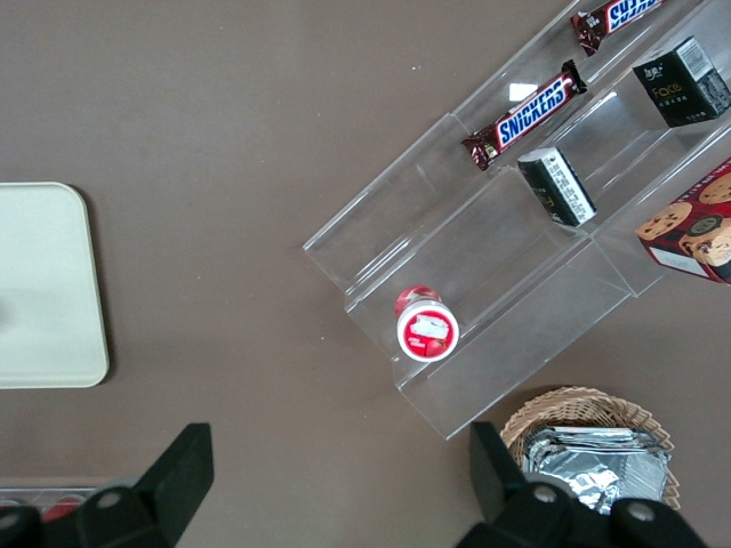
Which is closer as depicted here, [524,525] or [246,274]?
[524,525]

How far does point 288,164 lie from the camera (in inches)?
20.85

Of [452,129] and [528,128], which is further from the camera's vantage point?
[452,129]

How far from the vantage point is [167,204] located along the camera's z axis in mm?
539

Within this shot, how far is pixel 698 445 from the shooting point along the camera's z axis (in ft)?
1.980

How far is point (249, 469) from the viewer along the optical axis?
61.3 centimetres

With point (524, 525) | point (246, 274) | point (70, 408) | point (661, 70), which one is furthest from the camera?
point (70, 408)

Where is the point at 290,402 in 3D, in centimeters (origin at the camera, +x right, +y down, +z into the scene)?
(-10.8, 17.2, 59.2)

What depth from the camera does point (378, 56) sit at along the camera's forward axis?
505 mm

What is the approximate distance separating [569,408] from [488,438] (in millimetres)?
490

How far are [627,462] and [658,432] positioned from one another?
0.057 meters

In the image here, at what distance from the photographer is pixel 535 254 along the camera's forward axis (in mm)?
489

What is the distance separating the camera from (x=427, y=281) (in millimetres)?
487

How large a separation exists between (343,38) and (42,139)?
14.93 inches

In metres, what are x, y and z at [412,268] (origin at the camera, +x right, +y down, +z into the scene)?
(0.045, -0.006, 0.476)

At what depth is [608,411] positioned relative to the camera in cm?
55.9

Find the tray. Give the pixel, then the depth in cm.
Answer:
(47, 287), 55.8 cm

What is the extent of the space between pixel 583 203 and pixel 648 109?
0.632 feet
